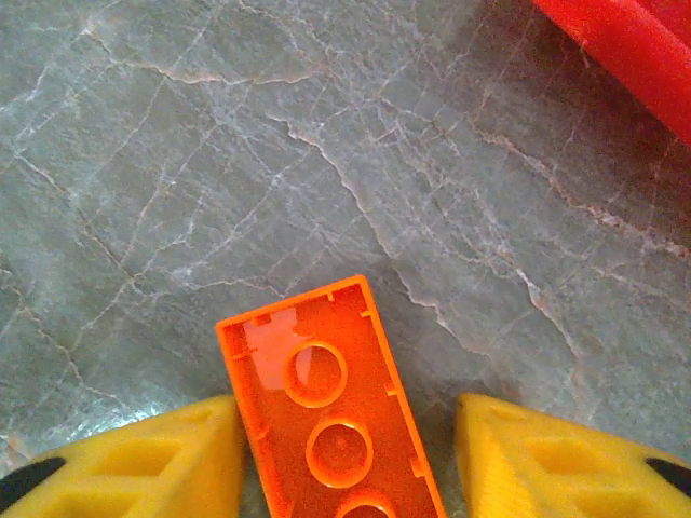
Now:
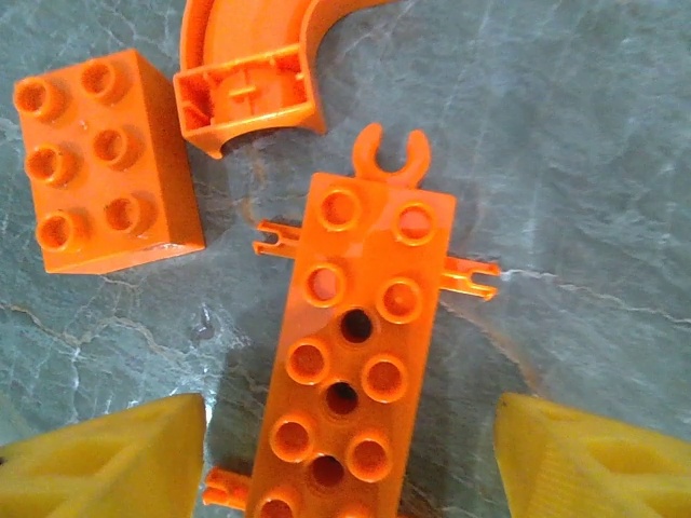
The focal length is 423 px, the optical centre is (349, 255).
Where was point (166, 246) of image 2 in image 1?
out of view
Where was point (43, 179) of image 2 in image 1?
out of view
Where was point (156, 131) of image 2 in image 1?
out of view
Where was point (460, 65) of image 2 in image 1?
out of view
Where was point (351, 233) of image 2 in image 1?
out of view
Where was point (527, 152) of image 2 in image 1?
out of view
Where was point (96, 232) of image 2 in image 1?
out of view
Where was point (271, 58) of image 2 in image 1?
out of view
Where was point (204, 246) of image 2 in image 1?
out of view
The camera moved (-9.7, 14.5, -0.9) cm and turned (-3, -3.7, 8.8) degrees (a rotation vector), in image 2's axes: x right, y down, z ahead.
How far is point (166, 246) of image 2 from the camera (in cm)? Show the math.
In image 1: out of view, so can't triangulate
Depth by eye ≈ 9.9 cm
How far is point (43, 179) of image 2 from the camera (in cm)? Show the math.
In image 1: out of view, so can't triangulate
Depth by eye ≈ 9.6 cm
